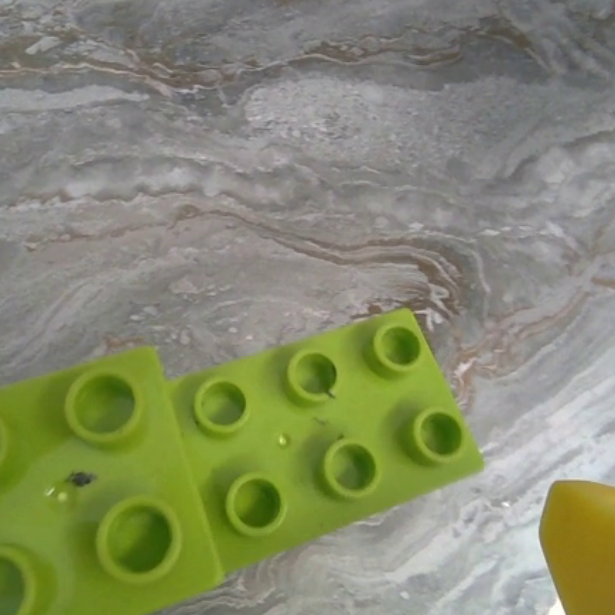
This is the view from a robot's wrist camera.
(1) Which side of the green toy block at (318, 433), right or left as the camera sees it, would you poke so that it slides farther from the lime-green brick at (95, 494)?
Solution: left
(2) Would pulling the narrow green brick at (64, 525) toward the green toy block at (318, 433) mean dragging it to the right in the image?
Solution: yes
